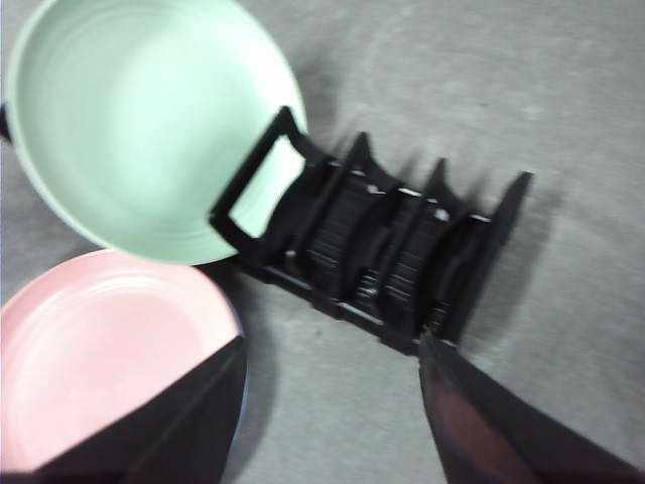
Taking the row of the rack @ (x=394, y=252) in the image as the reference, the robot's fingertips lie below it.
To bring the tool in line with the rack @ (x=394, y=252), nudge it right.
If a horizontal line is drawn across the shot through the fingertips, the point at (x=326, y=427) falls below it.
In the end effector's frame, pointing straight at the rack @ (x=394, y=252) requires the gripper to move down.
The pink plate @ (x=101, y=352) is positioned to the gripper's left.
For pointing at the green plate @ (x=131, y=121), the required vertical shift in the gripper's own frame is up.
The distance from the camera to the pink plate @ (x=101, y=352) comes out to 34.8 centimetres.
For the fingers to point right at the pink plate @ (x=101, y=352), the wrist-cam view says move down.
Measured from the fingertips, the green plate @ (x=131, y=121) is 26.4 centimetres away.
